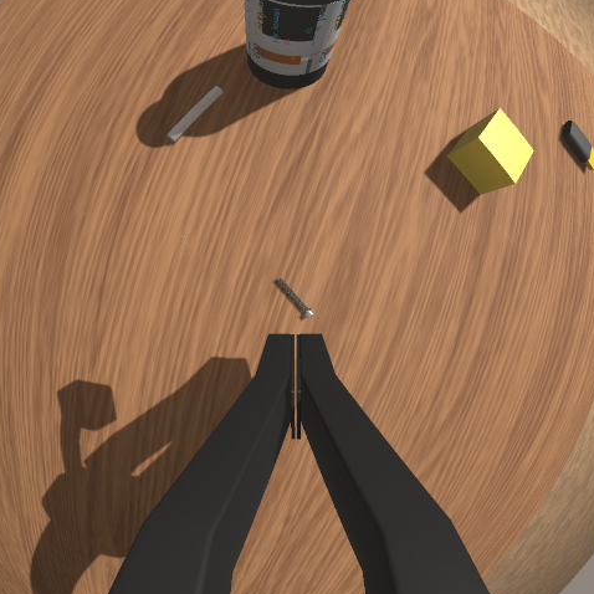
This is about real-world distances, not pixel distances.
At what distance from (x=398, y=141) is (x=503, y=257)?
105 millimetres

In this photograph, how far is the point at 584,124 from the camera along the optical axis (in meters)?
0.18

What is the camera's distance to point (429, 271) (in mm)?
170

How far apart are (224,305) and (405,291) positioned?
10.1cm

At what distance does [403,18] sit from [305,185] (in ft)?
0.54

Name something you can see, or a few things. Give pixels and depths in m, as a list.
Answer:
- plug (579, 144): 0.165 m
- bottle (296, 3): 0.082 m
- cube (491, 153): 0.133 m
- bolt (296, 298): 0.159 m

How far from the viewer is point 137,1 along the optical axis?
0.13 meters

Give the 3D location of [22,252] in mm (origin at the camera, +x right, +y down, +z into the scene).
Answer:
(-176, -26, 143)

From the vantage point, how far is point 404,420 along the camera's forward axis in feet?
0.58

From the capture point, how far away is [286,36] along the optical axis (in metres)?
0.10

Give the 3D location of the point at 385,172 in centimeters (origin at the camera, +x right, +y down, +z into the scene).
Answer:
(5.1, -7.1, 16.2)

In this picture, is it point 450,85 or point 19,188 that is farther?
point 450,85

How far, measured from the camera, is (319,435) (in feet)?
0.24

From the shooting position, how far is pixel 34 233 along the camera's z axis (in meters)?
0.14

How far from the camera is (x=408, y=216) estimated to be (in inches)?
6.53

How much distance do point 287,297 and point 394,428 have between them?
0.350 feet
